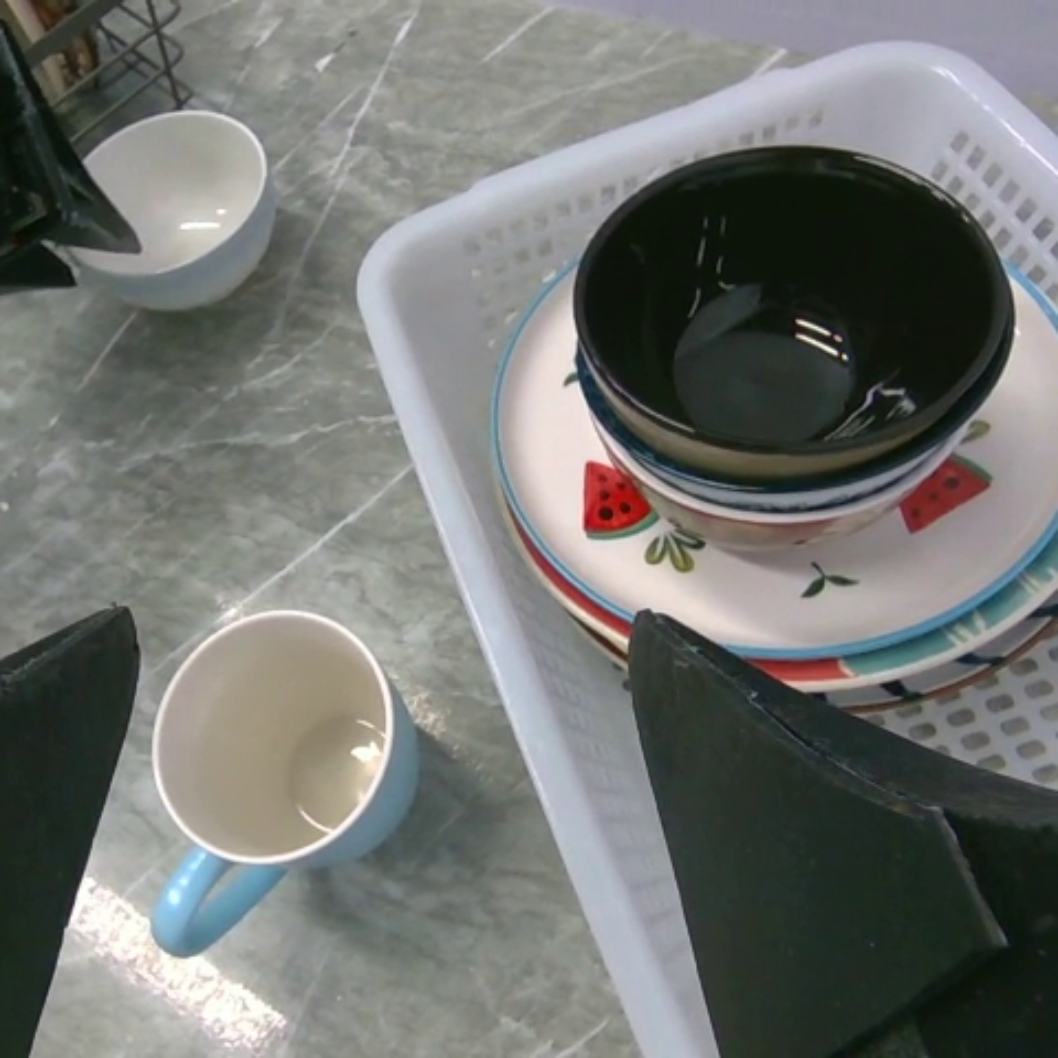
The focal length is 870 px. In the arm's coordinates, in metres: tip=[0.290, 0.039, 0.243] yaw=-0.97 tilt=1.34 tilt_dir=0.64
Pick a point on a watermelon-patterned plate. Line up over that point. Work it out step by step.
Watermelon-patterned plate: at (889, 585)
Spot straight below the gripper: (508, 821)
Gap right in the image ≈ 0.138 m
Gap up in the image ≈ 0.061 m
Image right, in the arm's axes = (cos(yaw), sin(yaw)) = (cos(-0.97), sin(-0.97)) = (0.565, -0.825)
Image up, in the arm's axes = (-sin(yaw), cos(yaw)) = (0.825, 0.565)
Move = gap right · image right + gap up · image up = 0.138 · (0.565, -0.825) + 0.061 · (0.825, 0.565) = (0.128, -0.079) m
Goal = tip + move = (0.290, 0.039) + (0.128, -0.079) = (0.418, -0.040) m
Length of the move = √(0.128² + (-0.079)²) = 0.150 m
Lined up before the move (within 0.02 m)? 0.150 ≥ 0.02, so no
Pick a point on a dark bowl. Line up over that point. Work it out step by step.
Dark bowl: at (792, 307)
Spot straight below the gripper: (508, 821)
Gap right in the image ≈ 0.111 m
Gap up in the image ≈ 0.137 m
Image right, in the arm's axes = (cos(yaw), sin(yaw)) = (cos(-0.97), sin(-0.97)) = (0.565, -0.825)
Image up, in the arm's axes = (-sin(yaw), cos(yaw)) = (0.825, 0.565)
Move = gap right · image right + gap up · image up = 0.111 · (0.565, -0.825) + 0.137 · (0.825, 0.565) = (0.176, -0.014) m
Goal = tip + move = (0.290, 0.039) + (0.176, -0.014) = (0.466, 0.025) m
Length of the move = √(0.176² + (-0.014)²) = 0.177 m
Lined up before the move (within 0.02 m)? 0.177 ≥ 0.02, so no
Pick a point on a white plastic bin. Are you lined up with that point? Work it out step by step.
White plastic bin: at (459, 270)
Spot straight below the gripper: (508, 821)
Gap right in the image ≈ -0.003 m
Gap up in the image ≈ 0.214 m
Image right, in the arm's axes = (cos(yaw), sin(yaw)) = (cos(-0.97), sin(-0.97)) = (0.565, -0.825)
Image up, in the arm's axes = (-sin(yaw), cos(yaw)) = (0.825, 0.565)
Move = gap right · image right + gap up · image up = -0.003 · (0.565, -0.825) + 0.214 · (0.825, 0.565) = (0.175, 0.123) m
Goal = tip + move = (0.290, 0.039) + (0.175, 0.123) = (0.465, 0.162) m
Length of the move = √(0.175² + 0.123²) = 0.214 m
Lined up (within 0.02 m)? 0.214 ≥ 0.02, so no
